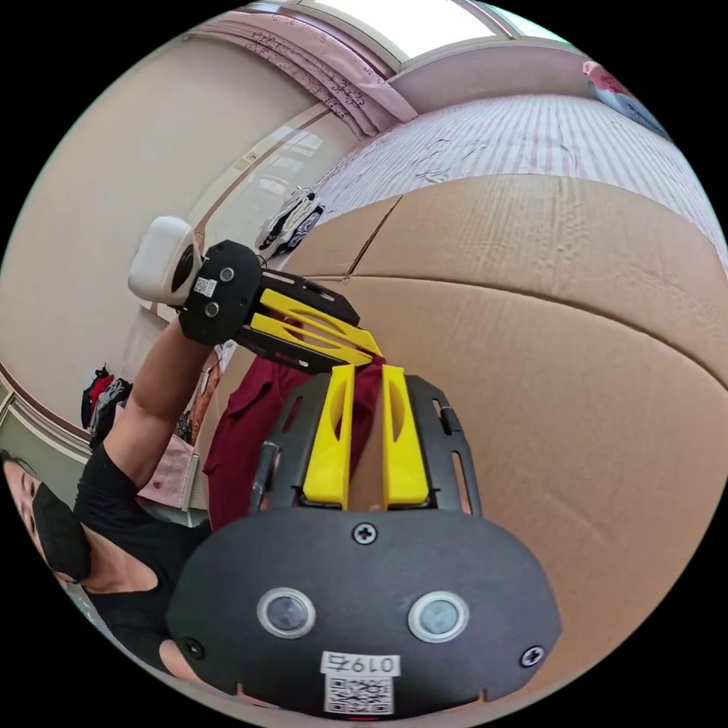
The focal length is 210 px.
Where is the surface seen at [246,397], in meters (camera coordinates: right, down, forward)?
(-0.360, 0.084, 0.580)

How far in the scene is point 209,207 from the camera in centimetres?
114.5

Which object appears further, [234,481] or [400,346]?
[234,481]

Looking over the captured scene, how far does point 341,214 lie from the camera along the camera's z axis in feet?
2.451

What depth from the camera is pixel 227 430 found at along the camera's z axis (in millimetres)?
610

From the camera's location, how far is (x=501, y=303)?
23.4 cm

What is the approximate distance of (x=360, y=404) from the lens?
28.8cm

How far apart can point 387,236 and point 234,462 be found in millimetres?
735

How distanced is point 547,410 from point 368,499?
239mm

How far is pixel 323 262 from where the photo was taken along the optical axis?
0.635 metres

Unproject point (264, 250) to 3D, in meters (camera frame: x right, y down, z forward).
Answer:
(-0.692, -0.819, 1.228)

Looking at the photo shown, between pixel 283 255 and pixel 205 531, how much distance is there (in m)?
1.500

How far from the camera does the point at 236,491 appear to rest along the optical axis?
1.492ft

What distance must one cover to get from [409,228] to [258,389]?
564mm

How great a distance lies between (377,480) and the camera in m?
0.255

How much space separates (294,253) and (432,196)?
0.766 metres

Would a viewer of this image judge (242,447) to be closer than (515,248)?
No

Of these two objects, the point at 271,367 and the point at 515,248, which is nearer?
the point at 515,248

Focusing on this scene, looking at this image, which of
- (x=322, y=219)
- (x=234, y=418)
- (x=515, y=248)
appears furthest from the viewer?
(x=322, y=219)

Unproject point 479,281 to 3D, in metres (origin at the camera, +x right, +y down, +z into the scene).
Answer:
(0.166, -0.127, 0.265)

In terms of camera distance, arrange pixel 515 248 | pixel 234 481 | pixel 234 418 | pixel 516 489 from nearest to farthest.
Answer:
pixel 516 489 < pixel 515 248 < pixel 234 481 < pixel 234 418

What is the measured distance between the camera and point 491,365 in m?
0.220

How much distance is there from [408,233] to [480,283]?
9.44 inches
